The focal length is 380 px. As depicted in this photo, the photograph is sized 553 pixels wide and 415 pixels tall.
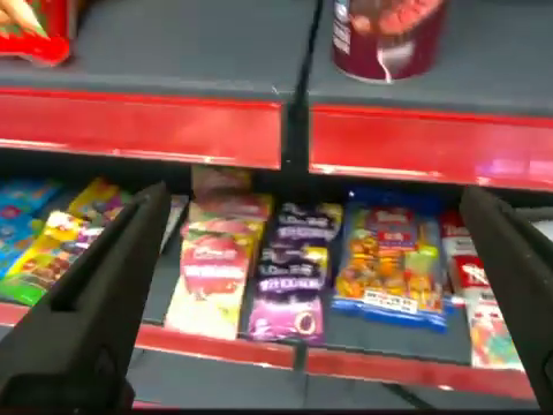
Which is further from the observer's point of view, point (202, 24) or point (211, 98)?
point (202, 24)

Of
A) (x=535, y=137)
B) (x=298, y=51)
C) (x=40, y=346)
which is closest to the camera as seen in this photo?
(x=40, y=346)

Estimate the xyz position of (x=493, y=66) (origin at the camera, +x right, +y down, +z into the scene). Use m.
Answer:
(0.134, -0.087, 0.227)

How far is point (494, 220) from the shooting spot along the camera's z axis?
103 millimetres

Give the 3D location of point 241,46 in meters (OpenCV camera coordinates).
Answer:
(-0.023, -0.110, 0.262)

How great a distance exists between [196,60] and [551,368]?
0.24m

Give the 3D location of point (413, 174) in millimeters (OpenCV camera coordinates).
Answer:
(80, -19, 217)

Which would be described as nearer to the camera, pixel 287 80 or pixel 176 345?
pixel 287 80

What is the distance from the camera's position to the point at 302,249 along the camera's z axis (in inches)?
23.77

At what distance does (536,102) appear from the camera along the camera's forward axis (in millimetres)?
201

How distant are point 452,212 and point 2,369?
2.220ft

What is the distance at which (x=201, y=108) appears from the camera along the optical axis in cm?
22.8

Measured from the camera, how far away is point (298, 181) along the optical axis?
0.68 metres

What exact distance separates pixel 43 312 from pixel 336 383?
880 mm

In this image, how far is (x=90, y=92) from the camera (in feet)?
0.79

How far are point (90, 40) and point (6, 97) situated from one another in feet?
0.23

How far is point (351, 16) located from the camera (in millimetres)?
204

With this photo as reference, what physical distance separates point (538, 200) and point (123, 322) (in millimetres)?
723

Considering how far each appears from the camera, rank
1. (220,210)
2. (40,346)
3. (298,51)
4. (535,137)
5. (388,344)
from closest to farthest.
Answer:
(40,346)
(535,137)
(298,51)
(388,344)
(220,210)

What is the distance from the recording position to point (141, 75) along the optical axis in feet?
0.79

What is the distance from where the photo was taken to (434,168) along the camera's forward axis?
21.4 cm

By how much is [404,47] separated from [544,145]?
0.304 feet

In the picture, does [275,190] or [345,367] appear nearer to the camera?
[345,367]
